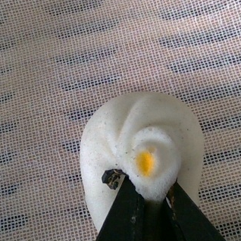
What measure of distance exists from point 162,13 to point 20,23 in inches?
2.62

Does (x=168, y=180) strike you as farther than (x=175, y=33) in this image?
No

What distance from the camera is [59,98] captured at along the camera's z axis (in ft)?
0.437

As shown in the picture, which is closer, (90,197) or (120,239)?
(120,239)

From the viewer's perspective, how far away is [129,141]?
0.088 m

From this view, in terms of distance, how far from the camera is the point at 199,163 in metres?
0.107

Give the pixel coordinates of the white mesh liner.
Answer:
[26,82]

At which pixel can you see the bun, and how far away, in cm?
[133,128], 9.2 cm

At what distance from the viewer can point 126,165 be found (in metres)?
0.084

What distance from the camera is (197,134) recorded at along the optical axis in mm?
108

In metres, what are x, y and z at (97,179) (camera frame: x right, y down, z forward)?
(-0.008, 0.020, 0.103)

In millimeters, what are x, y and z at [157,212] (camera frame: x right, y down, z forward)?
(9, 24, 78)

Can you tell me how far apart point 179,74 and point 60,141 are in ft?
0.193

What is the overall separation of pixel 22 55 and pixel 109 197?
0.081 meters

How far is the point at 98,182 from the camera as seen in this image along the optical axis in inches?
4.03

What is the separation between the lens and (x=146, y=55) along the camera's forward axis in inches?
5.36

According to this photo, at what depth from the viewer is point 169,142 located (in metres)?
0.083

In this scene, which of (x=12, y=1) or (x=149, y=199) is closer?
(x=149, y=199)

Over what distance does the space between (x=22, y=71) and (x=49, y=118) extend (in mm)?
27
